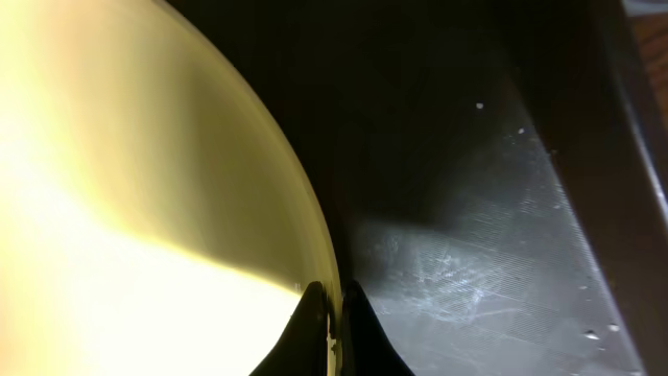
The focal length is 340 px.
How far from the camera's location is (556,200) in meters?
0.083

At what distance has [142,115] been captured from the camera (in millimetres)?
90

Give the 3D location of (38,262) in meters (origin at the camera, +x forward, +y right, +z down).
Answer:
(0.112, -0.098, 0.025)

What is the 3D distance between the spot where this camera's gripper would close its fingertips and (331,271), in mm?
11

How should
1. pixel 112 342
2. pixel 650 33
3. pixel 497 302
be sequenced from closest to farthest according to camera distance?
pixel 650 33 < pixel 497 302 < pixel 112 342

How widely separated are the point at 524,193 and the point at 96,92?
0.114 meters

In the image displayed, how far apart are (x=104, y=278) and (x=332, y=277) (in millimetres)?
76

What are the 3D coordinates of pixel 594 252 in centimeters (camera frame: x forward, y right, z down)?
(8.6, 6.7, 1.7)

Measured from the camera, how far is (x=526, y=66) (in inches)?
2.91

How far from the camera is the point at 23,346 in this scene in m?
0.126

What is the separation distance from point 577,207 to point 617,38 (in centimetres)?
3.8

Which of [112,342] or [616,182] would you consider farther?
[112,342]

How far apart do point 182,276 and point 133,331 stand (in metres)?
0.033

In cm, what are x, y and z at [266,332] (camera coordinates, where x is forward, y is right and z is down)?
(10.9, -2.1, 4.7)

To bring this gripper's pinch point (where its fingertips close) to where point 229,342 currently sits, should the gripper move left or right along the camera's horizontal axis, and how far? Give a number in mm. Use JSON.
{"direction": "left", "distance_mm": 34}

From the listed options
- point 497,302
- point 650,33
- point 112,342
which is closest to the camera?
point 650,33

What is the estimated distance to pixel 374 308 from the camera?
0.331 feet

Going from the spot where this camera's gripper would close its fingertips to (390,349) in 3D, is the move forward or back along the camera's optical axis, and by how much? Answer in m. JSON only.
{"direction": "back", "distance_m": 0.035}

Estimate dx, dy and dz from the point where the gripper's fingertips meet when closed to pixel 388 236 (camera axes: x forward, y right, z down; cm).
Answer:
(-0.2, 1.6, -2.1)

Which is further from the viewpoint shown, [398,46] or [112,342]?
[112,342]

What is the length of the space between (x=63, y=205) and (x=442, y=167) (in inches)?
4.41

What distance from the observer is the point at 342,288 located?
0.325ft

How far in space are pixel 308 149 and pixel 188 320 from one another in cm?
7.2

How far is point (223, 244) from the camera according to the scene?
100 millimetres

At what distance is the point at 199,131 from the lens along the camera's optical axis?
0.294 feet

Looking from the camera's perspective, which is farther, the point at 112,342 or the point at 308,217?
the point at 112,342

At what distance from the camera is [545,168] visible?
0.081 meters
